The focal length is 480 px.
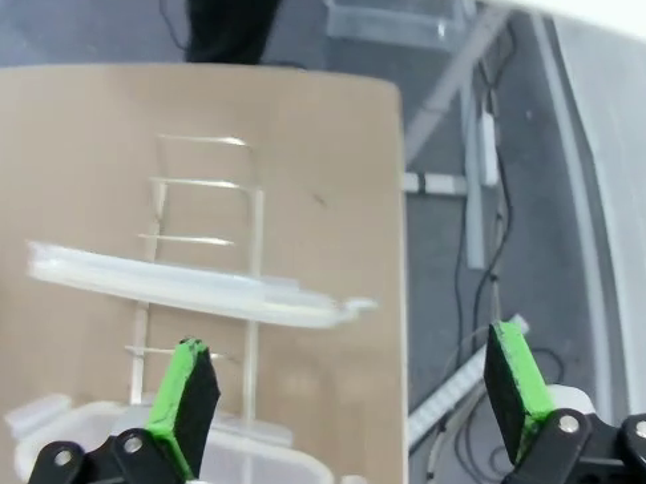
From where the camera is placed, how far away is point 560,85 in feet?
5.972

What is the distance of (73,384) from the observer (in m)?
0.355

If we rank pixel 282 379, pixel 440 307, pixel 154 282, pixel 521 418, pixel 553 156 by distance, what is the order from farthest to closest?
pixel 553 156, pixel 440 307, pixel 282 379, pixel 154 282, pixel 521 418

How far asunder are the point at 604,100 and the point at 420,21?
843 mm

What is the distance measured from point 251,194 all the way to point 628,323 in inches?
60.12

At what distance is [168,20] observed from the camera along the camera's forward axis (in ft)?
5.578

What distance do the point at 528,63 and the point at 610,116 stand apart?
0.522m

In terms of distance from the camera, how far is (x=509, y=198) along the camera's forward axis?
1645 mm

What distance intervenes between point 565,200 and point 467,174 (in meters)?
0.416

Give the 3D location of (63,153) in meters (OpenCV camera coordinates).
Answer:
(-0.256, -0.085, 0.422)

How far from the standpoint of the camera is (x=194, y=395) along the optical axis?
11.6 centimetres

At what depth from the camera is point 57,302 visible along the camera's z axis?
0.375 meters

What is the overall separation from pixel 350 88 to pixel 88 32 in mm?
1618

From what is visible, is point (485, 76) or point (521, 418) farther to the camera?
point (485, 76)

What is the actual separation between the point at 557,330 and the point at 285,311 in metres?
1.502

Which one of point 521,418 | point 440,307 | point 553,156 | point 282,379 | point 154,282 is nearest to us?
point 521,418

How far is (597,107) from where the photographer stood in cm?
161.0

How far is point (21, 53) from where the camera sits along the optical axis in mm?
1551

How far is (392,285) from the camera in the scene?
0.426m

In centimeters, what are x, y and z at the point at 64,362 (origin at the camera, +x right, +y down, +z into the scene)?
(-22.0, 10.1, 36.0)

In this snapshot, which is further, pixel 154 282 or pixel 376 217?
pixel 376 217

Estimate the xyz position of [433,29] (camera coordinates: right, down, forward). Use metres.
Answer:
(0.464, -0.914, 1.899)
